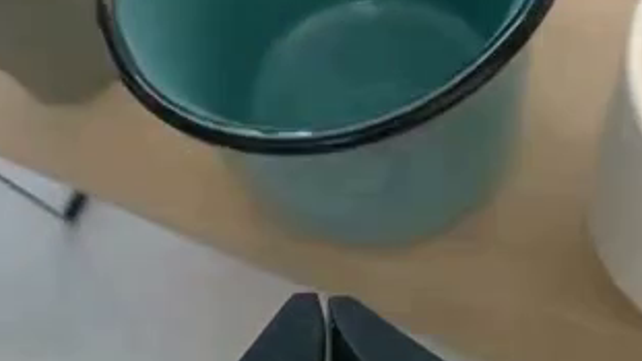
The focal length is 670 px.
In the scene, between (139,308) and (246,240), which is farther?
(139,308)

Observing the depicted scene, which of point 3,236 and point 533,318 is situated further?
point 3,236

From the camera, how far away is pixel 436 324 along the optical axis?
0.699ft

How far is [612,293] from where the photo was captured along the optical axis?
8.08 inches

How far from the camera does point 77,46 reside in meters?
0.257

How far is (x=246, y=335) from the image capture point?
15.01 inches

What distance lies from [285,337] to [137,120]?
20.1cm

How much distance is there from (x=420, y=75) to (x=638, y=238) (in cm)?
10.0

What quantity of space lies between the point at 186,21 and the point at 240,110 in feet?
0.133

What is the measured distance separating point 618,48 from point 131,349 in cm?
30.2

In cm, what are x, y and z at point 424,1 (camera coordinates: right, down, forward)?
(3.6, -6.3, 24.2)

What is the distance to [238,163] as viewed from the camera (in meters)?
0.250

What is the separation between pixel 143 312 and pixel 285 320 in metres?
0.332

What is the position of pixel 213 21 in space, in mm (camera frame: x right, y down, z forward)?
(-34, -50, 211)

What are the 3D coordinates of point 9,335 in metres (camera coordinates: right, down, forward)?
(-0.200, 0.099, 0.413)

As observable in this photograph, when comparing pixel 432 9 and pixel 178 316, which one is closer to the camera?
pixel 432 9

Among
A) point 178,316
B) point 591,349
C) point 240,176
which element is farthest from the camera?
point 178,316

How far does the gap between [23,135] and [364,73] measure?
0.148 meters

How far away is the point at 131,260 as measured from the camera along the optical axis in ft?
1.367

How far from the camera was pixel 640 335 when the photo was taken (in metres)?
0.199

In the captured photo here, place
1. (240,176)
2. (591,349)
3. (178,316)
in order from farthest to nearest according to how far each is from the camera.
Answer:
(178,316)
(240,176)
(591,349)

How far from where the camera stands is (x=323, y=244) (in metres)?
0.231

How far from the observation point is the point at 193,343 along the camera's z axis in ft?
1.267
